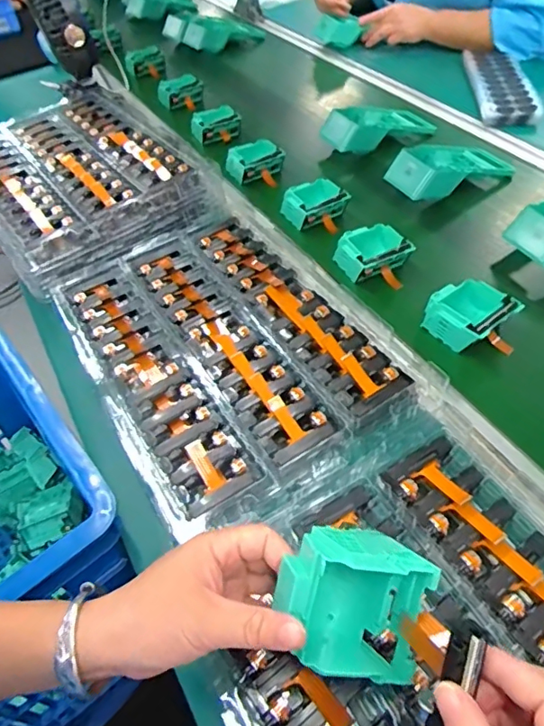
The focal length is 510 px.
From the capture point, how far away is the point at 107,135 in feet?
2.50

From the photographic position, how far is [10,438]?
0.86 metres

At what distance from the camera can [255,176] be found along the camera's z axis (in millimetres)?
795

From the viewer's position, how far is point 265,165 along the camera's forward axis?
790mm

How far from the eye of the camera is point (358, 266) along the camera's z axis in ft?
1.99

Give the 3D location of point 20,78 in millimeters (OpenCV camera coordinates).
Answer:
(-583, -658, 1181)

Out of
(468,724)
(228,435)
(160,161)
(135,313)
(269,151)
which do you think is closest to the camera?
(468,724)

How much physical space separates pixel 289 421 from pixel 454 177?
0.47 meters

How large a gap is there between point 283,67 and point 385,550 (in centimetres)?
136.3

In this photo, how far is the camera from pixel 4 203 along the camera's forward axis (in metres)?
0.66

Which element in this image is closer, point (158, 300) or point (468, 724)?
point (468, 724)

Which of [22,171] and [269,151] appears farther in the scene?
[269,151]

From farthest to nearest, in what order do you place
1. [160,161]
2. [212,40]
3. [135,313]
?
1. [212,40]
2. [160,161]
3. [135,313]

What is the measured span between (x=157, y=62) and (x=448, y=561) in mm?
1158

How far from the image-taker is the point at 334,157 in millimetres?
846

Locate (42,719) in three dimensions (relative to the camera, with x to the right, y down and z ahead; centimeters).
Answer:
(-24.1, 37.5, 53.7)

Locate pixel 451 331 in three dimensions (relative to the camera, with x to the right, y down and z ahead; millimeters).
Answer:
(192, -34, 546)

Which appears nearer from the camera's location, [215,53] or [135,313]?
[135,313]

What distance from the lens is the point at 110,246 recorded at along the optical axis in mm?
630

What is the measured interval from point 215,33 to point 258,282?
2.937 ft

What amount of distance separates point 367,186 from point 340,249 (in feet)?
0.69

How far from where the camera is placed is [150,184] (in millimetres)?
660

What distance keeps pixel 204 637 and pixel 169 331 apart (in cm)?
33.3
